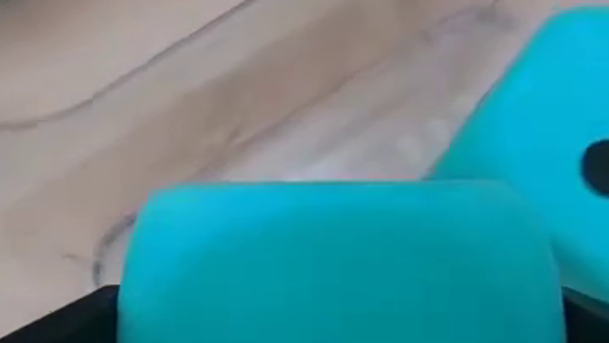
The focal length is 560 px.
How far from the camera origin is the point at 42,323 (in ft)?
0.272

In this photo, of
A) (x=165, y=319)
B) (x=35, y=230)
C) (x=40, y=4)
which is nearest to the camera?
(x=165, y=319)

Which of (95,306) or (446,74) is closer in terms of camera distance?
(95,306)

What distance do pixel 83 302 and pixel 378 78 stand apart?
0.192 metres

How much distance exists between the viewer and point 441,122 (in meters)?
0.253

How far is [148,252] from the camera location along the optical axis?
3.52 inches

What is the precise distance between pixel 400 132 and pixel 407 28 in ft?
0.167

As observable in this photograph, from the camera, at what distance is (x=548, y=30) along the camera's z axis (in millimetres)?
177

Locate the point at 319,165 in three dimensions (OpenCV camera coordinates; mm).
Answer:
(7, -2, 249)

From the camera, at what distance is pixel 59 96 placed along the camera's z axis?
0.856ft

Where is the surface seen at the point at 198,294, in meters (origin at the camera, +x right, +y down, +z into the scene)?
(-0.017, 0.019, 0.086)

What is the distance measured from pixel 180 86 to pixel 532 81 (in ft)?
0.512

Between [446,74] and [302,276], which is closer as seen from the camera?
[302,276]

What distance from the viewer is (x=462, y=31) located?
26.3cm

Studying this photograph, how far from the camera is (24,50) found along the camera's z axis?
0.267 m

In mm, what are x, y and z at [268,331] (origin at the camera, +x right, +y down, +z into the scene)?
(-6, 25, 85)

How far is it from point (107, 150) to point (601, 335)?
0.219 metres

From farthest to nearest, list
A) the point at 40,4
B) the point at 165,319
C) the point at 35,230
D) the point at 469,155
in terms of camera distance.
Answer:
the point at 40,4 > the point at 35,230 > the point at 469,155 > the point at 165,319

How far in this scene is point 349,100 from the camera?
0.257 m

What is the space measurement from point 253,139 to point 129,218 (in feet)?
0.215

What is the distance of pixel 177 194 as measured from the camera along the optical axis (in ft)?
0.312

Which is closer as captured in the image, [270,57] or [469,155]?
[469,155]

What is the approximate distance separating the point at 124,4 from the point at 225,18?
5.0 centimetres
